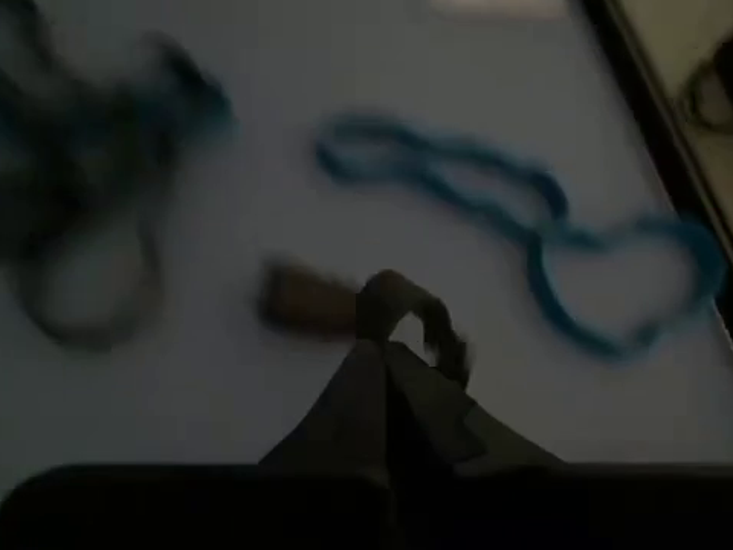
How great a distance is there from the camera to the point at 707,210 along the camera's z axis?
1.106ft

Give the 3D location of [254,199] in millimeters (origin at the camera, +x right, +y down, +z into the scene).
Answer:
(-58, -39, 251)

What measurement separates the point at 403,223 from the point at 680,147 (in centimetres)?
22.0

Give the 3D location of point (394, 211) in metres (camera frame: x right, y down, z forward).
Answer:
(0.015, -0.035, 0.276)

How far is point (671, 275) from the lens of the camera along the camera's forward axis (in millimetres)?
322

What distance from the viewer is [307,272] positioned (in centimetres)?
22.1

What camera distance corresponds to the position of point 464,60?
347 mm

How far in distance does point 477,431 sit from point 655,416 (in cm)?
25.8

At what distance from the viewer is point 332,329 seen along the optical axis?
0.223 m

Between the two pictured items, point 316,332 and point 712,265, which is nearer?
point 316,332

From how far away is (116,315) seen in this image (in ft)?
0.679

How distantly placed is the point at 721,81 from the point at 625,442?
2367mm

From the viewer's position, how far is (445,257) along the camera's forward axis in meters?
0.274

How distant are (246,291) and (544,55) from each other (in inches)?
11.52

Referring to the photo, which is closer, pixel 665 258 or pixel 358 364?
pixel 358 364

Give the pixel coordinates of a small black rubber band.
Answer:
(403, 306)

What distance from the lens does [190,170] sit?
0.247 meters

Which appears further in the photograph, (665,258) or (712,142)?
(712,142)
